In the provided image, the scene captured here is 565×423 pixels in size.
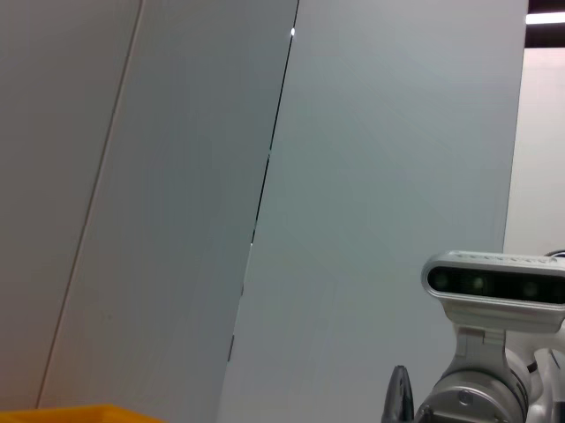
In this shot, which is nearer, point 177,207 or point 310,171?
point 177,207

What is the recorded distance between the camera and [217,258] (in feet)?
2.73

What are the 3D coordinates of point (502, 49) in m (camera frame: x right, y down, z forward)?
(0.362, -0.264, 0.871)

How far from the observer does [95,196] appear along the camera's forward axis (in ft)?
1.89

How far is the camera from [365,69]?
3.109ft

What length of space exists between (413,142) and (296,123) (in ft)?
0.70

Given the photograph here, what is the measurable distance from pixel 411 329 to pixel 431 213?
0.591 ft

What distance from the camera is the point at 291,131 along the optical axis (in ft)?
3.17

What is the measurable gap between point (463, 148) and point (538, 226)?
1.84 meters

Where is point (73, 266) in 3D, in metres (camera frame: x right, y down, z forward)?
(-0.209, 0.054, 0.557)

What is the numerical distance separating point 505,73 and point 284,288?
0.49m

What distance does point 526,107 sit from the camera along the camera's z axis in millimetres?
2626

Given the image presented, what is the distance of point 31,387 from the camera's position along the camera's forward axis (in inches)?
20.65

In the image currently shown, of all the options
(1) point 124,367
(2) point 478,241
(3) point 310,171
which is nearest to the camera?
(1) point 124,367

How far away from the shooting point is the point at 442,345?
78.3cm

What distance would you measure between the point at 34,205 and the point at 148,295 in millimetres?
217

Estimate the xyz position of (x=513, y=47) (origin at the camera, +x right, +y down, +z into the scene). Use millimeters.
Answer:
(377, -267, 866)

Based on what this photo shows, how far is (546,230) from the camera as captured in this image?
7.995 ft

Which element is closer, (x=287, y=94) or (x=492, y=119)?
(x=492, y=119)

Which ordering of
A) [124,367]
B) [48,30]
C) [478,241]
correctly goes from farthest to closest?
[478,241]
[124,367]
[48,30]

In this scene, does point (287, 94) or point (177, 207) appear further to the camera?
point (287, 94)

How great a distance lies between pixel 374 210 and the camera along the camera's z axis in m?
0.87

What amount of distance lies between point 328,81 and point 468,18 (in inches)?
9.84
